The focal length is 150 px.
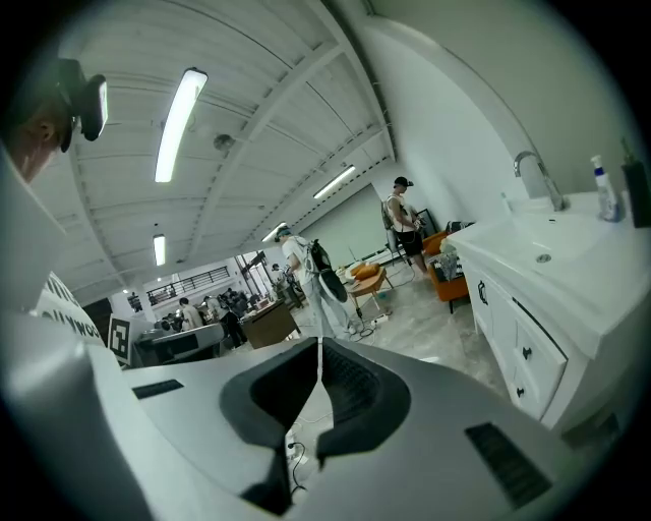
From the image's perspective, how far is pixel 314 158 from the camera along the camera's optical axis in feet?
8.890

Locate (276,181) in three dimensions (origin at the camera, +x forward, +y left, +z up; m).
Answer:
(2.891, 0.970, 1.680)

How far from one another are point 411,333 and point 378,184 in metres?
4.328

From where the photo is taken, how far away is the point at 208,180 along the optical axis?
1867 mm

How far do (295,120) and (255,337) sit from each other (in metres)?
3.285

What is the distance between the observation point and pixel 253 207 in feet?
11.063

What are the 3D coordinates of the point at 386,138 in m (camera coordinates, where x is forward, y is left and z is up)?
(2.649, -1.351, 2.670)

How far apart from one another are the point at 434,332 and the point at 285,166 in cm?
330.4

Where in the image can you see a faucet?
(555, 199)

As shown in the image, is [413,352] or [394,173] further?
[394,173]

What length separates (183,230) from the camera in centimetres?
250.8

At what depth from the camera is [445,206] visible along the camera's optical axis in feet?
6.768

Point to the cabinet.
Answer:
[514,341]

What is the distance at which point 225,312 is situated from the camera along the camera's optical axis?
3027mm

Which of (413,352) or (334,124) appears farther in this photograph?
(334,124)

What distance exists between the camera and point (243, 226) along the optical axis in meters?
3.979

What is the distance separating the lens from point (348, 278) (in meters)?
4.752

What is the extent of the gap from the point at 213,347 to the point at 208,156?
7.921 feet

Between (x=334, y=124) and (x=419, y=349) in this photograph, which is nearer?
(x=419, y=349)
